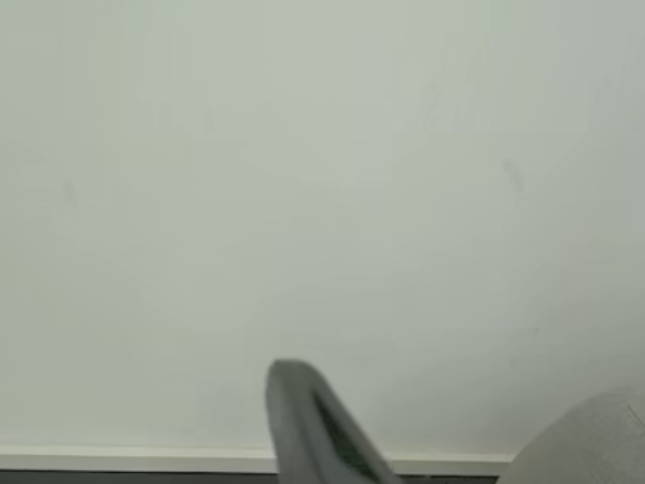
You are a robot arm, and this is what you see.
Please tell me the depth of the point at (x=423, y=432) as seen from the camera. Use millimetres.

931 millimetres

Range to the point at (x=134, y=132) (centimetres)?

61.8 centimetres

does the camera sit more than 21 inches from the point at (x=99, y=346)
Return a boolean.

true

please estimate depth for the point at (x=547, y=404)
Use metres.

0.988 metres

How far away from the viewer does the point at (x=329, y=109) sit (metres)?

0.685 metres

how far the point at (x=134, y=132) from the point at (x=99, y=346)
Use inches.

8.5 inches

